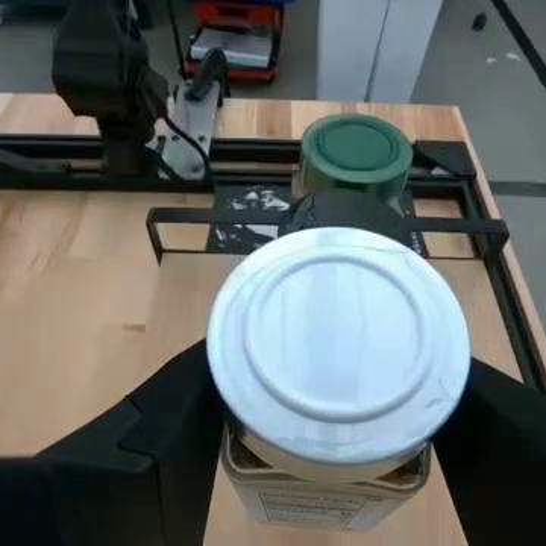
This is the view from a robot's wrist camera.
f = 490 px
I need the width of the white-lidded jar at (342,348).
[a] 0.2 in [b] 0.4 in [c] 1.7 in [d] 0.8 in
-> c
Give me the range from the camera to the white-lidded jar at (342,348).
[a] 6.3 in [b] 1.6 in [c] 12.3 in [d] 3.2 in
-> d
